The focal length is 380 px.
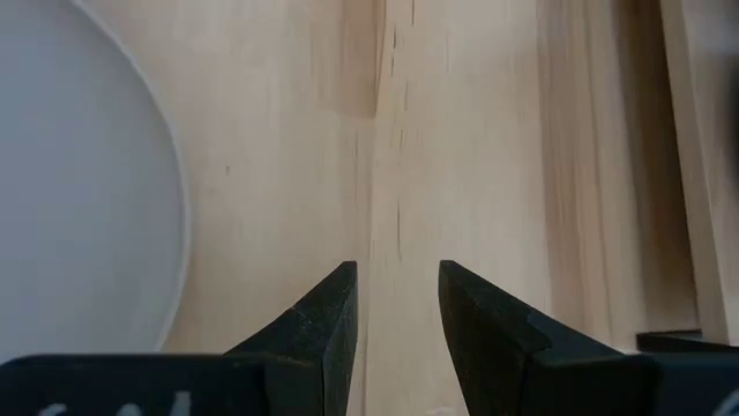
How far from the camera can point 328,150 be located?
169mm

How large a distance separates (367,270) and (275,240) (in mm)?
43

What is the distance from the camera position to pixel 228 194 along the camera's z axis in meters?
0.148

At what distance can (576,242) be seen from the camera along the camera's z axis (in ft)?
0.740

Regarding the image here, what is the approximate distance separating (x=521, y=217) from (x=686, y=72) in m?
0.141

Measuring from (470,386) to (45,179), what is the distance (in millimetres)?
148

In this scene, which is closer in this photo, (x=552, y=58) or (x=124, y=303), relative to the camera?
(x=124, y=303)

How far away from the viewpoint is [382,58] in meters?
0.189

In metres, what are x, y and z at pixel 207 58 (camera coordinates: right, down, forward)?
(-0.066, -0.062, 0.153)

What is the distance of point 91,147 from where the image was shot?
0.434ft

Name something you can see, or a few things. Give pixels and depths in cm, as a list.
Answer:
- grey plate [81, 197]: 13.0 cm

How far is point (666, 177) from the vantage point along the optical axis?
0.904ft

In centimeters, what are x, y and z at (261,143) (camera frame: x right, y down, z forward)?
(-4.5, -2.8, 15.6)

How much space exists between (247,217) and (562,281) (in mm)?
178

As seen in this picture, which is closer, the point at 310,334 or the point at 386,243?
the point at 310,334

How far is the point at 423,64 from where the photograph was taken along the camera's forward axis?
7.84 inches

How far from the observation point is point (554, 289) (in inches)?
8.36

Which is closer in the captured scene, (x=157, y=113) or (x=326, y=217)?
(x=157, y=113)
